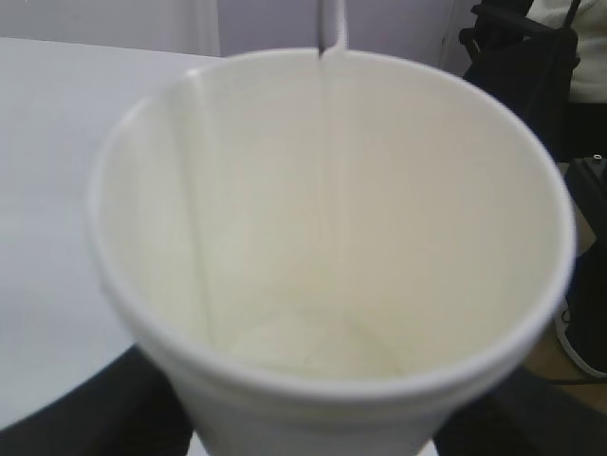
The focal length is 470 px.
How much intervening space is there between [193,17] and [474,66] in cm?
65.5

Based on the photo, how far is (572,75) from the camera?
2.950 ft

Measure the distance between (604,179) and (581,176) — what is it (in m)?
0.018

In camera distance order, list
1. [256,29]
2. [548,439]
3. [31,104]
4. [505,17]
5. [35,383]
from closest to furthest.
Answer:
[548,439] → [35,383] → [31,104] → [505,17] → [256,29]

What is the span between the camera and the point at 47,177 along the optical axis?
0.407 meters

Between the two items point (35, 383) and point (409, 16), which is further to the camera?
point (409, 16)

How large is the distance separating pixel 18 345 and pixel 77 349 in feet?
0.112

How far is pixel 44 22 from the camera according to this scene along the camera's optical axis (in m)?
0.738

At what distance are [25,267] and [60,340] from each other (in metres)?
0.075

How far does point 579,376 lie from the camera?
114.5 centimetres

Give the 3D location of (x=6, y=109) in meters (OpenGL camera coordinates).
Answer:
(-0.312, 0.108, -0.494)

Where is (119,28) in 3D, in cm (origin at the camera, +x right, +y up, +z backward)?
(-34.2, 34.2, -87.2)

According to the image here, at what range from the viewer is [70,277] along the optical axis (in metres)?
0.320

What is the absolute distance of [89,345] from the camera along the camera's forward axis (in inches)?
10.99

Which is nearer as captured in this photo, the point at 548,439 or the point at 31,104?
the point at 548,439

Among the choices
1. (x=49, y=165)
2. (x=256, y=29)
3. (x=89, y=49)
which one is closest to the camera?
(x=49, y=165)

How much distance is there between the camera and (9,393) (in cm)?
25.2

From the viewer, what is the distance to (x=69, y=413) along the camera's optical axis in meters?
0.068

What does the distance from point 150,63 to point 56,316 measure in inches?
16.40

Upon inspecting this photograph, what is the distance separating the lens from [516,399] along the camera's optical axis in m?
0.070

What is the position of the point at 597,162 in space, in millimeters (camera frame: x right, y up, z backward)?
(242, 41, -387)

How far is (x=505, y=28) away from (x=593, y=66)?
0.712 feet

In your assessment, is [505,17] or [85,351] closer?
[85,351]
